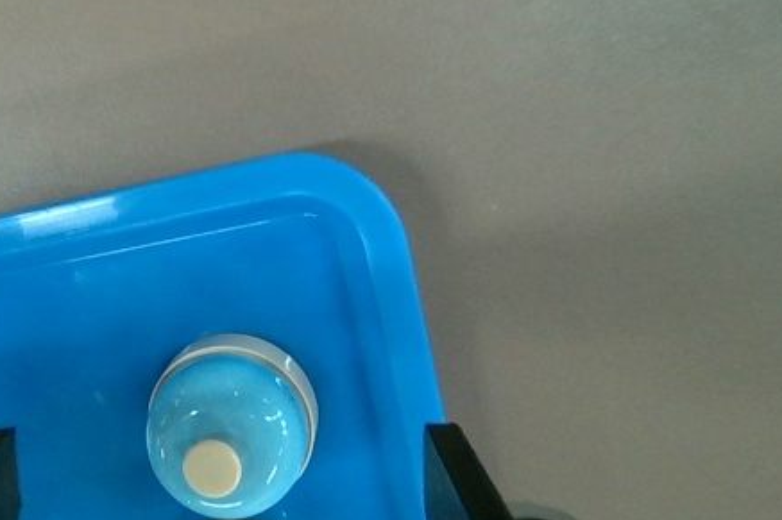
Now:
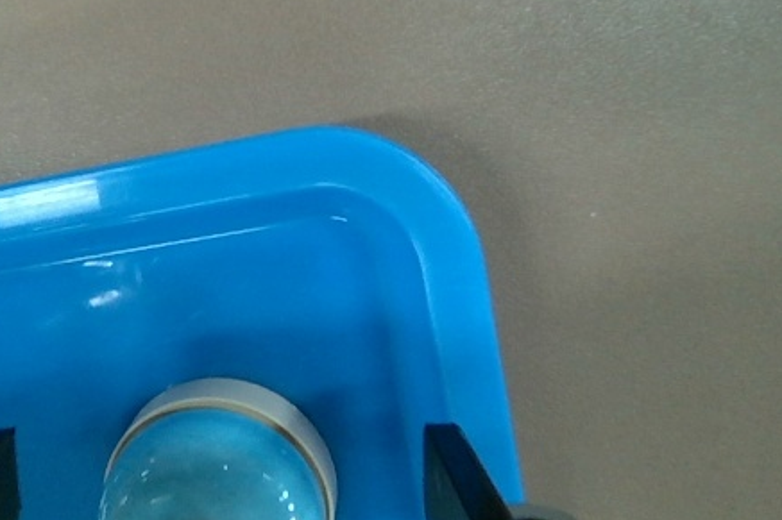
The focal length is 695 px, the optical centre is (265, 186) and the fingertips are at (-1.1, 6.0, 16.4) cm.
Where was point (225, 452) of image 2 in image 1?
[234, 383]
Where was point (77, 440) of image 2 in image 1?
[127, 381]
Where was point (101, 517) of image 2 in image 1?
[147, 432]
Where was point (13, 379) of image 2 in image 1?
[73, 340]
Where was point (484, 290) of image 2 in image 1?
[407, 264]
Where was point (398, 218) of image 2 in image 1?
[348, 216]
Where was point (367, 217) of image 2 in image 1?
[329, 214]
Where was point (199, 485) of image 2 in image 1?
[216, 406]
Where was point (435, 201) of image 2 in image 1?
[375, 203]
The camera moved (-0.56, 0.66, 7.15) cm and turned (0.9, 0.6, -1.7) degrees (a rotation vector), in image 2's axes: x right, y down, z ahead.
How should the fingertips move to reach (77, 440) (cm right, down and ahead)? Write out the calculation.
Same point in image 1: (127, 381)
Lens distortion: small
Without the rotation = (127, 381) rotated by (-0.9, -0.6, 1.7) degrees = (113, 389)
Disparity in y = 389 - 440 = -51 px
Pixels from centre = 389 - 186 = 203 px
Depth = (focal length * move down - pixels from centre * move ahead) / disparity = (695 * 0.66 - 203 * 7.15) / (-51) = (458.7 - 1451.45) / (-51) = -992.75 / (-51) = 19.5 cm
Right of the camera = (x - centre x) * depth / focal length = (77 - 265) * 19.5 / 695 = -5.3 cm
Down from the camera = (y - centre y) * depth / focal length = (440 - 186) * 19.5 / 695 = 7.1 cm
From the fingertips = (right, down, depth) - fingertips = (-5.3, 7.1, 19.5) - (-1.1, 6.0, 16.4) = (-4.2, 1.1, 3.1) cm
Between the fingers? no
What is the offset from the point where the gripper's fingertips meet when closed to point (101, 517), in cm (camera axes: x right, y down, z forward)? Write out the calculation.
Same point in image 1: (147, 432)
Lens distortion: small
Without the rotation = (147, 432) rotated by (-0.9, -0.6, 1.7) degrees = (131, 441)
Disparity in y = 441 - 517 = -76 px
Pixels from centre = 441 - 186 = 255 px
Depth = (focal length * move down - pixels from centre * move ahead) / disparity = (695 * 0.66 - 255 * 7.15) / (-76) = (458.7 - 1823.25) / (-76) = -1364.55 / (-76) = 18.0 cm
Right of the camera = (x - centre x) * depth / focal length = (101 - 265) * 18.0 / 695 = -4.2 cm
Down from the camera = (y - centre y) * depth / focal length = (517 - 186) * 18.0 / 695 = 8.6 cm
From the fingertips = (right, down, depth) - fingertips = (-4.2, 8.6, 18.0) - (-1.1, 6.0, 16.4) = (-3.1, 2.6, 1.6) cm
Between the fingers? no
